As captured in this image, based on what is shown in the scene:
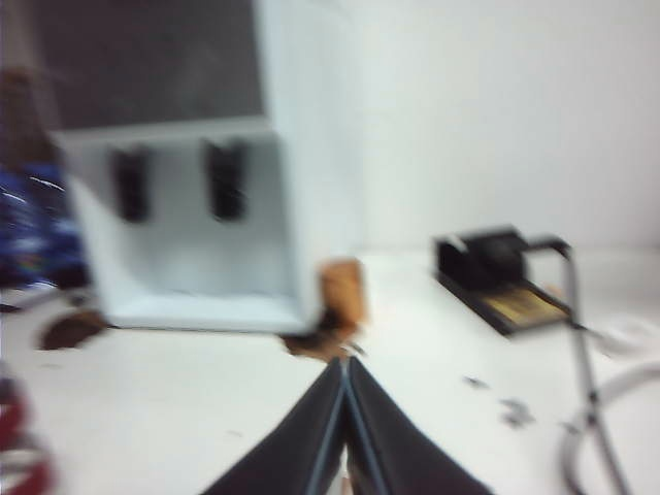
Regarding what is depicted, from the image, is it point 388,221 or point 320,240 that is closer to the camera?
point 320,240

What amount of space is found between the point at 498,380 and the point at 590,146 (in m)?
0.390

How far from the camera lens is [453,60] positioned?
62.3 cm

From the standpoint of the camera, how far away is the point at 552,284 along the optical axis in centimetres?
57.4

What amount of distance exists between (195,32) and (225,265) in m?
0.256

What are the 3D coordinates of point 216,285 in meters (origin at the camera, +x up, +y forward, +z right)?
(-0.047, 0.567, -0.145)

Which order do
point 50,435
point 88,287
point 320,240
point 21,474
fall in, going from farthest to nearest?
point 88,287
point 320,240
point 50,435
point 21,474

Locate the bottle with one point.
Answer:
[15, 448]

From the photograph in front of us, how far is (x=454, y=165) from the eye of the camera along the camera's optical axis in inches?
26.56

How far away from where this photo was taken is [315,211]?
1.616 feet

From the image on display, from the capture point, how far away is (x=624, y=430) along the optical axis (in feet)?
1.147

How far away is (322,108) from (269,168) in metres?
0.094

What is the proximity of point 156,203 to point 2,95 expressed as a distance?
1.929 m

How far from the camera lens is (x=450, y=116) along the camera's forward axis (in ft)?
2.131

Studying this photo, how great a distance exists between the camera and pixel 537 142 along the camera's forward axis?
2.108 feet

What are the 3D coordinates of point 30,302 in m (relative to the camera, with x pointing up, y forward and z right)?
(-0.081, 0.680, -0.441)

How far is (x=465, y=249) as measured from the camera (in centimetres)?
53.3

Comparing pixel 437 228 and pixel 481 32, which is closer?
pixel 481 32

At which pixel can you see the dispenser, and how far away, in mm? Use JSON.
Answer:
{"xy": [186, 155], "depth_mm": 488}
